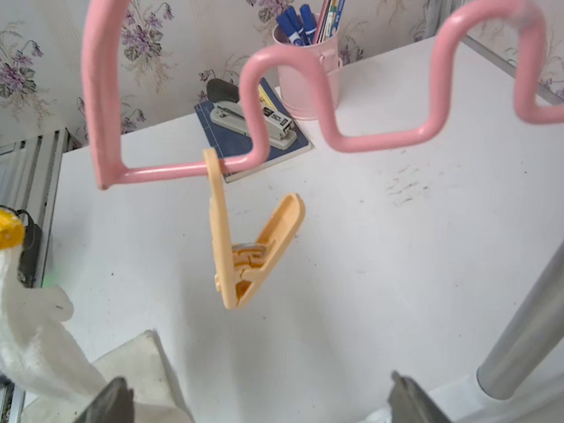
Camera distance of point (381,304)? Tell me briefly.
38.9 cm or so.
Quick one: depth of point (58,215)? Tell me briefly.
Its depth is about 50.7 cm.
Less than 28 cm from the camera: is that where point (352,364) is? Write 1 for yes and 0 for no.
0
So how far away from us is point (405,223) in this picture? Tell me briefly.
44.5 cm from the camera.
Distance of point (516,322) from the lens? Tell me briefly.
22.6 cm from the camera.
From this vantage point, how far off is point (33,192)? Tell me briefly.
54.4 cm.
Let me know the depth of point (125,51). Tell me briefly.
58.9 cm or so.
